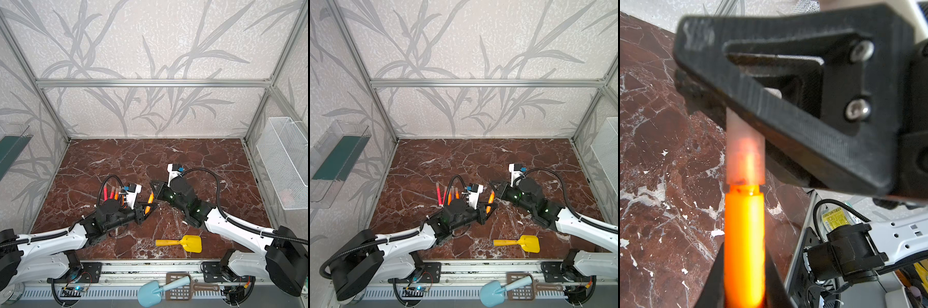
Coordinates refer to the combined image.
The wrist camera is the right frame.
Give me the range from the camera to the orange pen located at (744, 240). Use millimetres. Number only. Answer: 56
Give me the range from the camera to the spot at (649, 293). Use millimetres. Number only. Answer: 171
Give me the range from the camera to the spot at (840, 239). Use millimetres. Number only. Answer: 358
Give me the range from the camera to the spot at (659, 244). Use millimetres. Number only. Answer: 201
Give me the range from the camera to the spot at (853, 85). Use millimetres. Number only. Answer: 70
